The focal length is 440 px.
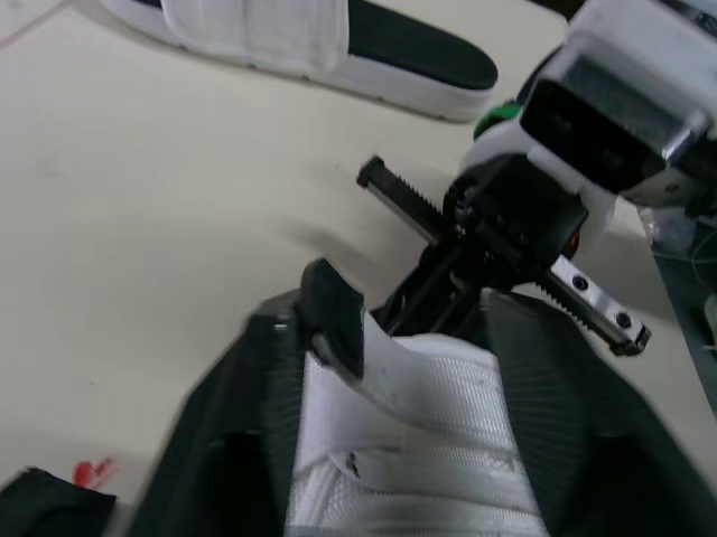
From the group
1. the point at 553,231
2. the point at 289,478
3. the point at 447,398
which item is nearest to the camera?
the point at 289,478

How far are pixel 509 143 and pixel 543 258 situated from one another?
0.048m

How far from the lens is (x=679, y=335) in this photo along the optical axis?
0.820 feet

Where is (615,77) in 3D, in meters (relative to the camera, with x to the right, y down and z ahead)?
(0.064, -0.047, 0.108)

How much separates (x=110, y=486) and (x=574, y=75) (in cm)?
16.7

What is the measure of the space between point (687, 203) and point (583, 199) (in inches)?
4.49

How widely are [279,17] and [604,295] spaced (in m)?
0.234

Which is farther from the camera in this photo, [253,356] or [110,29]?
[110,29]

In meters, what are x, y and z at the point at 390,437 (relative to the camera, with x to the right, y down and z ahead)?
(0.007, 0.039, 0.100)

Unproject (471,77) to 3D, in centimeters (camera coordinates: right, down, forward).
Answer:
(7.6, -12.9, 29.6)

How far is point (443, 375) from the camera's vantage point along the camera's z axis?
10.3 cm

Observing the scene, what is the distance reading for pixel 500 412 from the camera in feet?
0.327

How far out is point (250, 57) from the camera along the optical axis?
0.264m

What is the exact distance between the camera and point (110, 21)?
255 millimetres

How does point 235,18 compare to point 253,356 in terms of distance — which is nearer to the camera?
point 253,356

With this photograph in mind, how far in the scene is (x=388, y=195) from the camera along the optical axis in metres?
0.180

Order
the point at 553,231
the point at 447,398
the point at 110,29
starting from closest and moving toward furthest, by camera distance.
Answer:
the point at 447,398 → the point at 553,231 → the point at 110,29

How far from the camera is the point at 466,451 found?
0.101 meters

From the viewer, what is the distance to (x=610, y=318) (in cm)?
14.6

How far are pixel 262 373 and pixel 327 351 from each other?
0.015 metres

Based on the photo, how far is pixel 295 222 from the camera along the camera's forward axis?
0.698 feet

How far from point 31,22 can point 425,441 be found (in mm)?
285

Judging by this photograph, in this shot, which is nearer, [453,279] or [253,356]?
[253,356]
